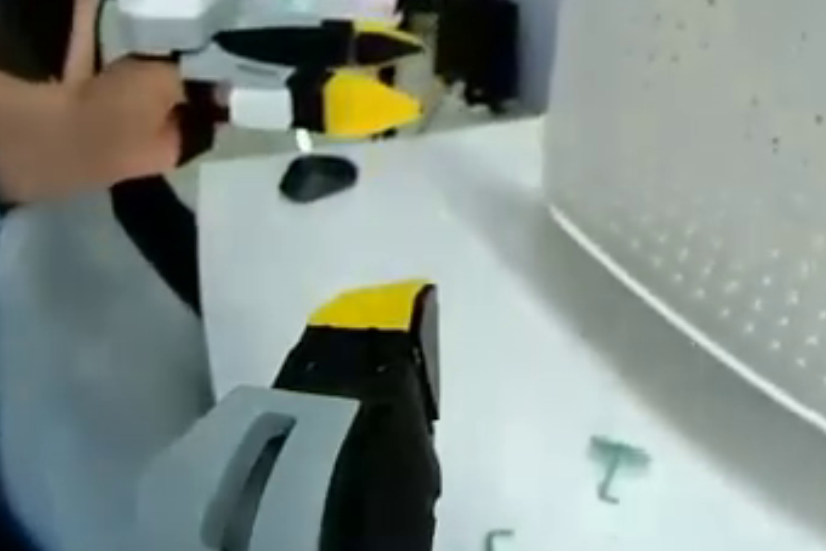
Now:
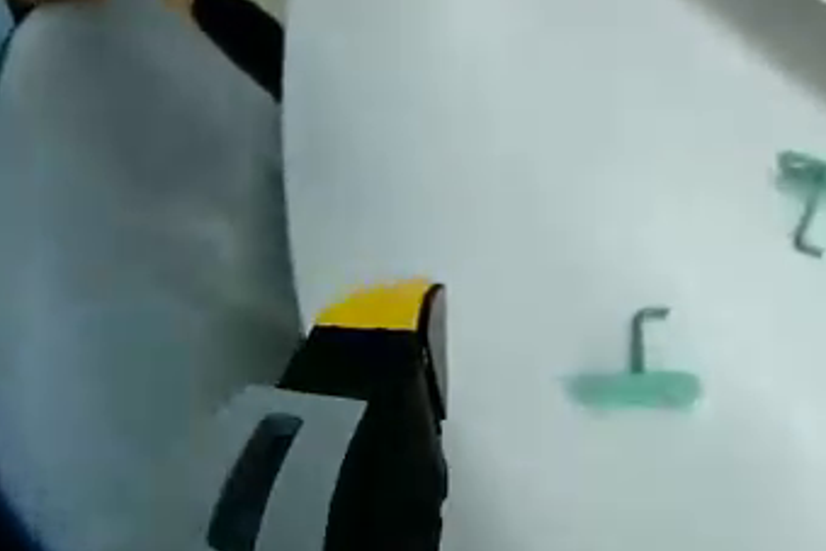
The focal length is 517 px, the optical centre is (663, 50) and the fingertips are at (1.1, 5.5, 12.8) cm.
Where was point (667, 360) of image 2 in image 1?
out of view
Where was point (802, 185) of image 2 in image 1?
[606, 454]
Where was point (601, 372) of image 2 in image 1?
out of view
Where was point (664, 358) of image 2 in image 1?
out of view
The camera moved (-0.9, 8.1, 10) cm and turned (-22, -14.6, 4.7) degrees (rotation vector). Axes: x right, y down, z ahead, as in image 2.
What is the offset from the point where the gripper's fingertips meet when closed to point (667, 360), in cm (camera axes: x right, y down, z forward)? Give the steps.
Same point in image 1: out of view, so can't triangulate
Depth ~ 17.3 cm
Right of the camera ~ 0.1 cm
Down from the camera ~ 11.9 cm
Offset = (right, down, depth) - fingertips = (0.1, 11.9, 17.3) - (1.1, 5.5, 12.8) = (-1.0, 6.4, 4.5) cm
Would the fingertips close on that exact spot? no
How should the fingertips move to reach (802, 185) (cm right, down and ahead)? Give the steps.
Same point in image 1: (606, 454)
Lens distortion: too large to triangulate
Depth ~ 24.1 cm
Right of the camera ~ 6.8 cm
Down from the camera ~ 6.6 cm
Offset = (right, down, depth) - fingertips = (6.8, 6.6, 24.1) - (1.1, 5.5, 12.8) = (5.7, 1.1, 11.3) cm
Would the fingertips close on that exact spot? no
